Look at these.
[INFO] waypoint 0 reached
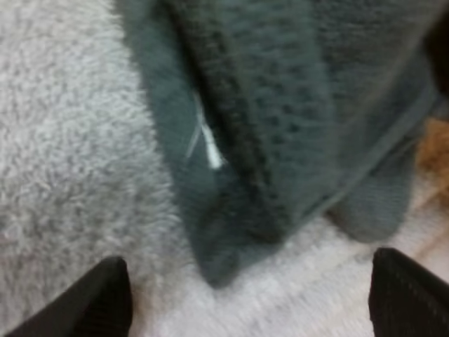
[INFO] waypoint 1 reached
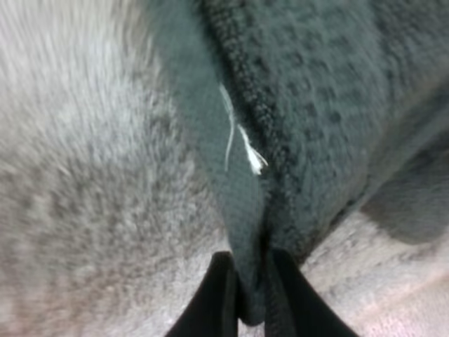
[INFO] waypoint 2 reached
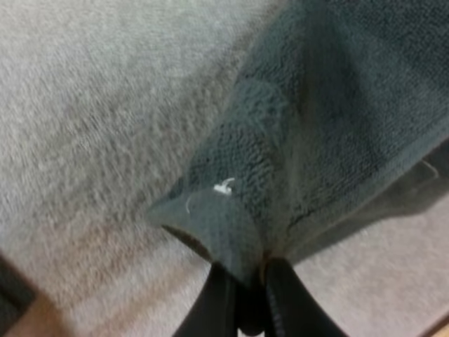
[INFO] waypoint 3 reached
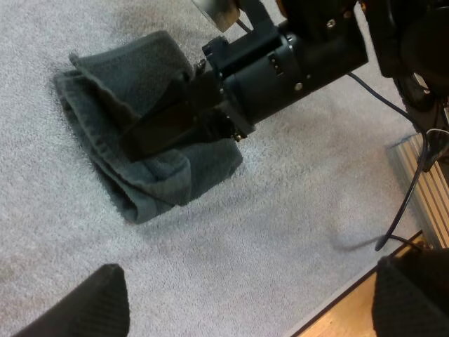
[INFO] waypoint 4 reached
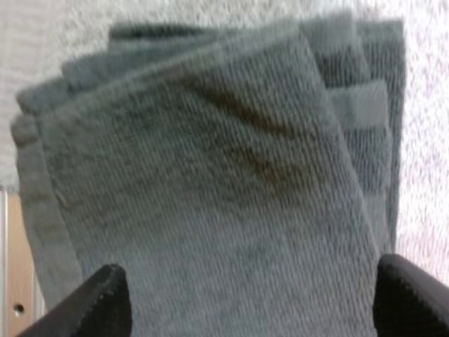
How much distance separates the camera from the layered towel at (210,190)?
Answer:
0.180 m
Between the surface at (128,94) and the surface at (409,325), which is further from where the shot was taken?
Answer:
The surface at (128,94)
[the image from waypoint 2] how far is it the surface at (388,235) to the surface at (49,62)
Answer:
0.272 m
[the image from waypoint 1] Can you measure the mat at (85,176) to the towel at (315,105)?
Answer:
0.067 m
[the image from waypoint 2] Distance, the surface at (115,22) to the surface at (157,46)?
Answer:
0.033 m
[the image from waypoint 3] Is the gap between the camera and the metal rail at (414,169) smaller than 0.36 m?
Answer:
No
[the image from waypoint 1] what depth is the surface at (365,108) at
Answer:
0.122 m
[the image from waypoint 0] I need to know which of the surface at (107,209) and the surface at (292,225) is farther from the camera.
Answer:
The surface at (292,225)
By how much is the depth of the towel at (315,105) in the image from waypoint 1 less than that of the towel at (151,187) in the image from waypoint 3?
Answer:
0.255 m
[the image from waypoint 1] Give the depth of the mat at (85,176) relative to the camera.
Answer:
0.120 m
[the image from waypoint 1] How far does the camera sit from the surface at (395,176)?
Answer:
0.144 m
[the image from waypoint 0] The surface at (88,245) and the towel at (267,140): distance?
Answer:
0.061 m
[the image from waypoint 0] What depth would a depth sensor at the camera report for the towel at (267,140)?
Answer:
0.134 m
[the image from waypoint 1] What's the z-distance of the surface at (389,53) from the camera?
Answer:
0.123 m
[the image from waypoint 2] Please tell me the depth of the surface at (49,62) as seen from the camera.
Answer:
0.304 m
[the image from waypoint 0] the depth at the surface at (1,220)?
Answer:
0.104 m
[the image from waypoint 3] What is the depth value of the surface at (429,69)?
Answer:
0.256 m
